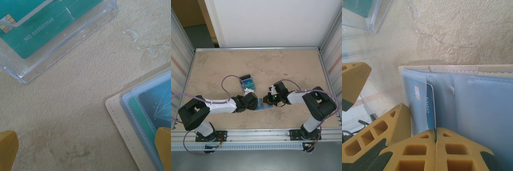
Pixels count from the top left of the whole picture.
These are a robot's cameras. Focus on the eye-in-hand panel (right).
depth margin the surface at 372,107 over the surface at 405,46 ... 34.0cm
dist the blue credit card at 429,107 to the surface at 488,47 ... 5.8cm
the blue credit card at 429,107 z-depth ... 10.2cm
measured depth of the surface at 428,52 ... 10.2cm
